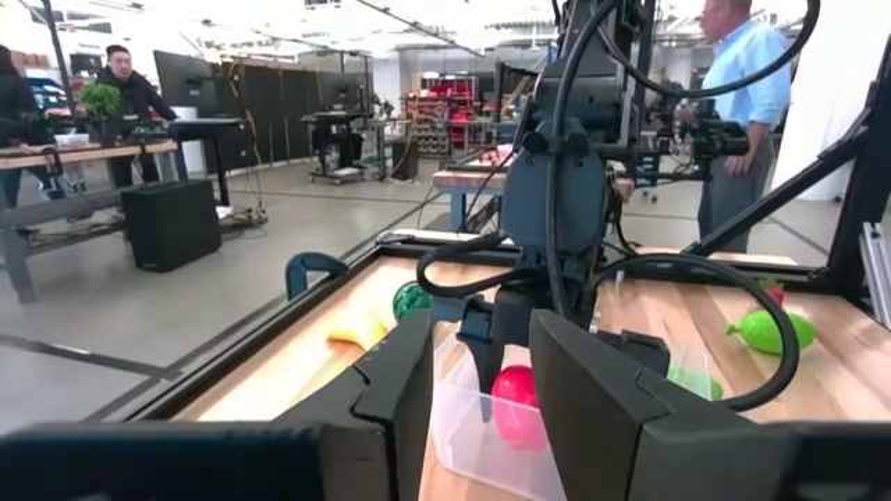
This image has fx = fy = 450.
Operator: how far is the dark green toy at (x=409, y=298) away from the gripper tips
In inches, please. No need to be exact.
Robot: 17
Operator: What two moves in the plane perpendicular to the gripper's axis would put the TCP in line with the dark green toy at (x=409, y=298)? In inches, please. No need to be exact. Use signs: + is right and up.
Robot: (-2, -7)
